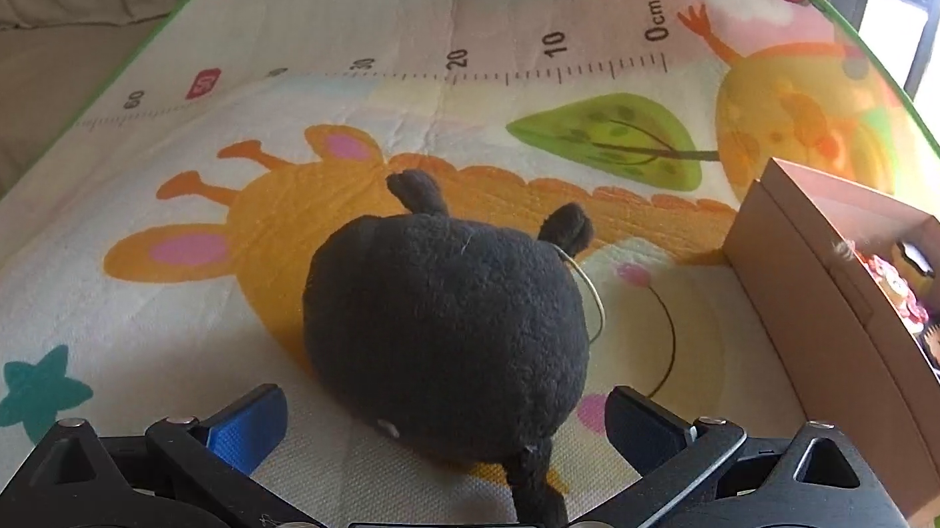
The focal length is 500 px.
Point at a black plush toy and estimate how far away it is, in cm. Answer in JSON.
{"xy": [442, 336], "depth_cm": 12.5}
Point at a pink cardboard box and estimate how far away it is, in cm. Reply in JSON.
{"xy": [844, 336], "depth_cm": 16.2}
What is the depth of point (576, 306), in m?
0.139
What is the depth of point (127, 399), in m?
0.146
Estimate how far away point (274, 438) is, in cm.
12.4
